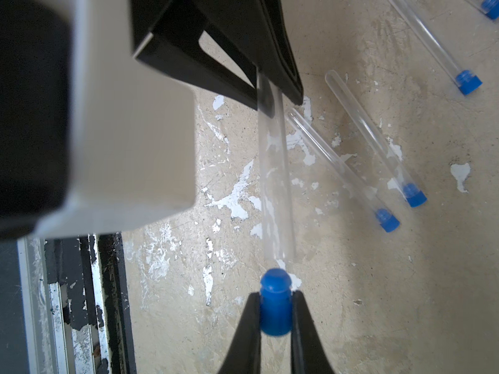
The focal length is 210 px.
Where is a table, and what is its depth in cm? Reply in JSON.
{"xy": [373, 280], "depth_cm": 22.6}
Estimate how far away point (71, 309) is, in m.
0.234
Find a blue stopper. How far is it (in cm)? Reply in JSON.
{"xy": [275, 318], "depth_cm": 8.3}
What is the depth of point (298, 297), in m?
0.089
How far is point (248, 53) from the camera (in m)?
0.093
